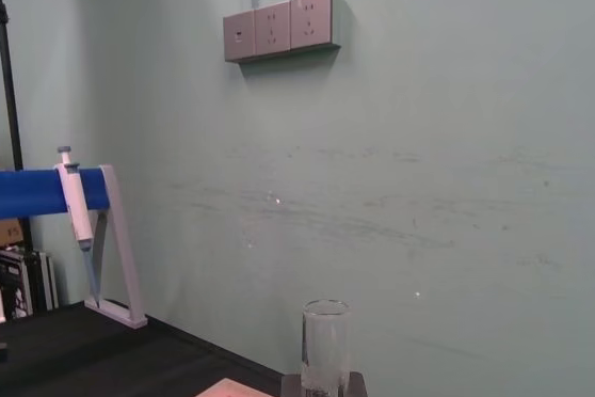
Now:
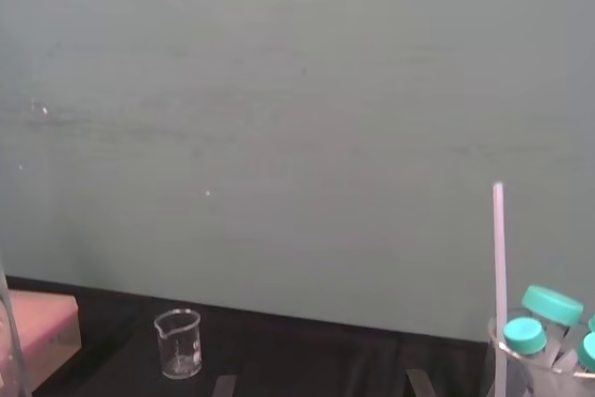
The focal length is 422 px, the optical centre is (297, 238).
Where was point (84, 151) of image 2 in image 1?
[305, 238]
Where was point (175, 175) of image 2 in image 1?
[387, 272]
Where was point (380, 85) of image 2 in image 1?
out of view
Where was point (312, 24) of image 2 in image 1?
[562, 136]
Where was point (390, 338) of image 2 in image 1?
out of view
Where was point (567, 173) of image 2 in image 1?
out of view
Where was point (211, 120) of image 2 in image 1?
[433, 224]
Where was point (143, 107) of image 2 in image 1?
[365, 205]
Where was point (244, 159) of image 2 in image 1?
[464, 266]
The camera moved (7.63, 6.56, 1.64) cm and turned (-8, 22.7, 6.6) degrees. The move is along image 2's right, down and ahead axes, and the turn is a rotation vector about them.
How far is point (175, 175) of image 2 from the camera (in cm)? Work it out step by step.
Match in image 1: (387, 272)
Lens distortion: small
Without the rotation = (387, 272) rotated by (8, -22.7, -6.6) degrees = (218, 212)
Disparity in x = 218 - 175 = 43 px
Pixels from centre = 218 - 297 = -79 px
Depth = (focal length * move right - pixels from centre * move ahead) / disparity = (422 * 7.63 - (-79) * 1.64) / 43 = (3219.86 - (-129.56)) / 43 = 3349.42 / 43 = 77.9 cm
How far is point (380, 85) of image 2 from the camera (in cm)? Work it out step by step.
Match in image 1: out of view, so can't triangulate
Depth by eye ~ 63.2 cm
